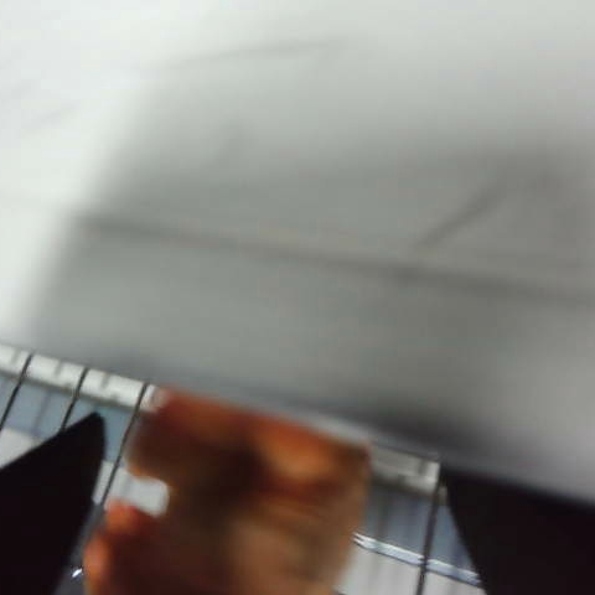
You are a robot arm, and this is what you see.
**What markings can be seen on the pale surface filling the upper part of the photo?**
It has a few faint, blurry dark lines running across it.

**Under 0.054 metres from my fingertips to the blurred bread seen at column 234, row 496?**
Yes

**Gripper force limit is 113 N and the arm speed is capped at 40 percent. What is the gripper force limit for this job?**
The gripper force limit is 113 N.

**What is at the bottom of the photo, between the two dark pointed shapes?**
A blurry orange-brown lump, possibly bread

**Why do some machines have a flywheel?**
A flywheel stores spinning energy and helps keep the machine's speed steady.

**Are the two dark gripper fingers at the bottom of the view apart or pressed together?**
The two dark fingers are apart, with a gap between them.

